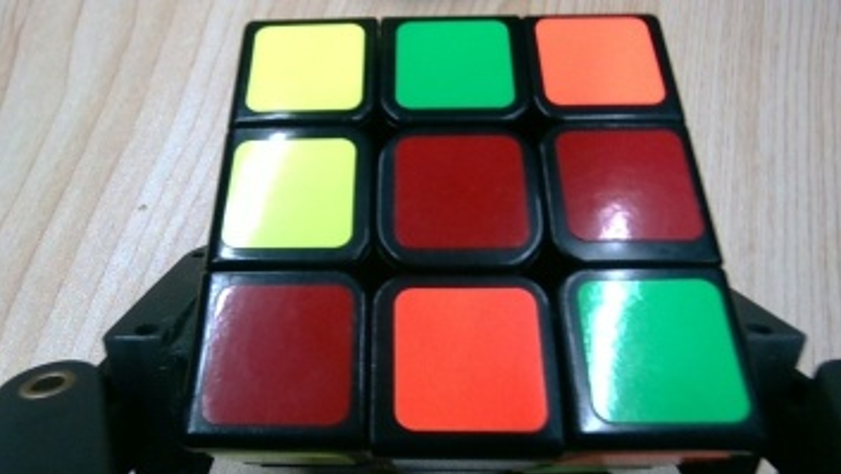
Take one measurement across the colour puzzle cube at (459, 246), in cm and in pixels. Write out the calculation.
Real size ≈ 6.6 cm
Edge pixels: (208, 250), (715, 243)
Size in pixels = √((715 − 208)² + (250 − 243)²) = 507 px
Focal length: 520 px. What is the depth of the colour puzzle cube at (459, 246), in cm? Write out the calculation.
Depth = focal length × real size / size in pixels = 520 × 6.6 / 507 = 6.8 cm
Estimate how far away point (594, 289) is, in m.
0.06
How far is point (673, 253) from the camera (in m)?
0.07
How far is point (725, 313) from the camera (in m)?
0.06
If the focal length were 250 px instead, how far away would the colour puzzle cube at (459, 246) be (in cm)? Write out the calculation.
Depth = focal length × real size / size in pixels = 250 × 6.6 / 507 = 3.3 cm
